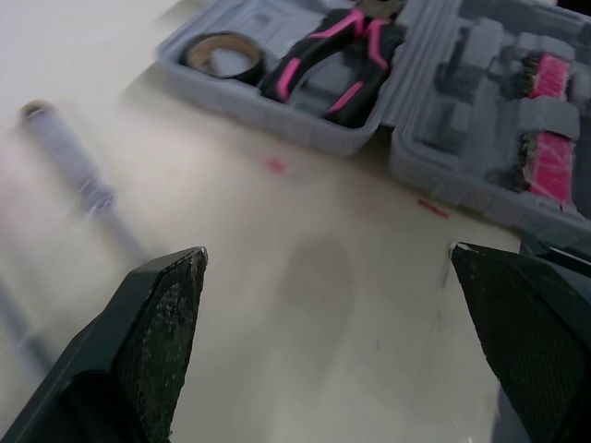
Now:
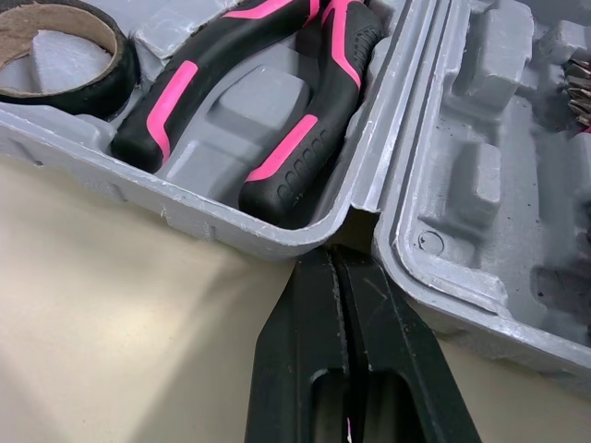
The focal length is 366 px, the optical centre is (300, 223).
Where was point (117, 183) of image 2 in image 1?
[264, 114]
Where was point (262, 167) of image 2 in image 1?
[335, 105]
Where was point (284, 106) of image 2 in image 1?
[343, 83]
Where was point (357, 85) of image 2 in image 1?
[386, 68]
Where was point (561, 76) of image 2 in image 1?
[519, 67]
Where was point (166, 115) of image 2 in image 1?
[285, 84]
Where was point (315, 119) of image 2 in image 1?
[362, 83]
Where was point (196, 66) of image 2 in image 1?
[299, 60]
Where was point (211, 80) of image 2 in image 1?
[305, 69]
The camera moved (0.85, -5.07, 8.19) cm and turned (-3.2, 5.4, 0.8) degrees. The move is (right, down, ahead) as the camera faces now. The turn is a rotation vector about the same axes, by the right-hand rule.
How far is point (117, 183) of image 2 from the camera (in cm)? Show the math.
Match in image 1: (264, 114)
Lens distortion: small
Without the rotation = (264, 114) rotated by (3.2, -5.4, -0.8) degrees = (226, 90)
Shift in x = 226 − 117 = 109 px
Pixels from centre = 226 − 300 = -74 px
Depth = (focal length × move right − pixels from centre × move ahead) ÷ shift = (366 × 0.85 − (-74) × 8.19) ÷ 109 = (311.1 − (-606.06)) ÷ 109 = 917.16 ÷ 109 = 8.4 cm
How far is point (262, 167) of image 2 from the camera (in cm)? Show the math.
Match in image 1: (335, 105)
Lens distortion: small
Without the rotation = (335, 105) rotated by (3.2, -5.4, -0.8) degrees = (299, 82)
Shift in y = 82 − 167 = -85 px
Pixels from centre = 82 − 223 = -141 px
Depth = (focal length × move down − pixels from centre × move ahead) ÷ shift = (366 × (-5.07) − (-141) × 8.19) ÷ (-85) = (-1855.62 − (-1154.79)) ÷ (-85) = -700.83 ÷ (-85) = 8.2 cm
